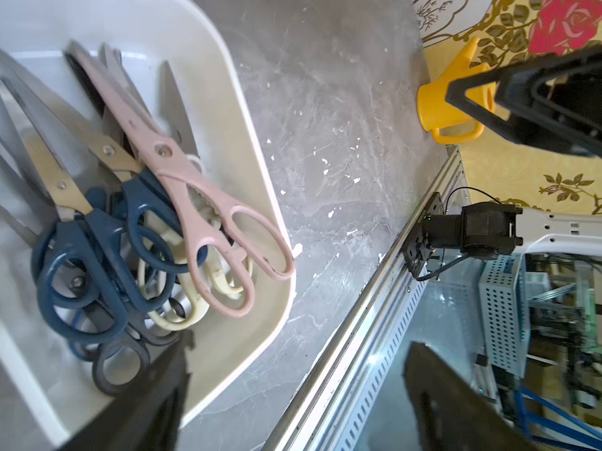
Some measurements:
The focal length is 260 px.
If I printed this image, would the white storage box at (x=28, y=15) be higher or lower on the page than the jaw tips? The white storage box at (x=28, y=15) is higher in the image.
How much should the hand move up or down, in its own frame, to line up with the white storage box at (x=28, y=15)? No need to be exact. Move the gripper 11 cm up.
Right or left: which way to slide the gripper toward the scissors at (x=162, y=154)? Left, I think.
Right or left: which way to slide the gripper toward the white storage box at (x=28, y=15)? Left, I think.
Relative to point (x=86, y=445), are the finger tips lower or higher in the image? In the image, the finger tips appear higher than point (x=86, y=445).
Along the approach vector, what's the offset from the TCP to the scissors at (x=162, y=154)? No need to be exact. The scissors at (x=162, y=154): 12 cm.
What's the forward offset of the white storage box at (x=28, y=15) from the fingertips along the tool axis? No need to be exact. 11 cm from the fingertips.
